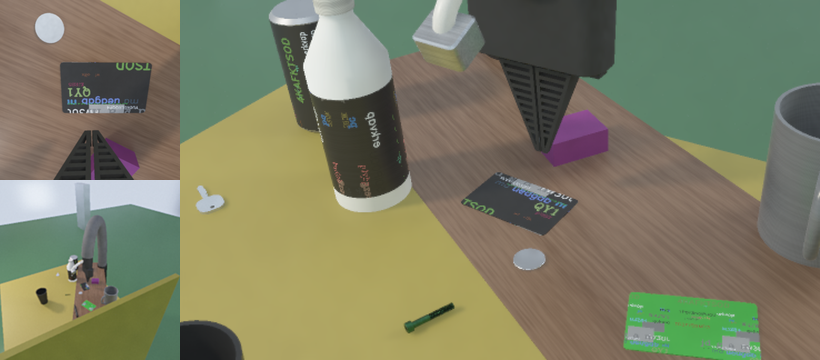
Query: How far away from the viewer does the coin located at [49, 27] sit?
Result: About 0.163 metres.
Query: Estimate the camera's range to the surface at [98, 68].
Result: About 0.180 metres.
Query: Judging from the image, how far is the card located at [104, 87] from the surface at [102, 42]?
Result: About 0.043 metres.
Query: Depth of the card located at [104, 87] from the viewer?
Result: About 0.188 metres.
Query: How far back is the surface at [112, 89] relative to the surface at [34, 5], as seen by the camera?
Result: About 0.031 metres.
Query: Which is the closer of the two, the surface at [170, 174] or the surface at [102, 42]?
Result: The surface at [102, 42].
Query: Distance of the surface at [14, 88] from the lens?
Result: About 0.187 metres.
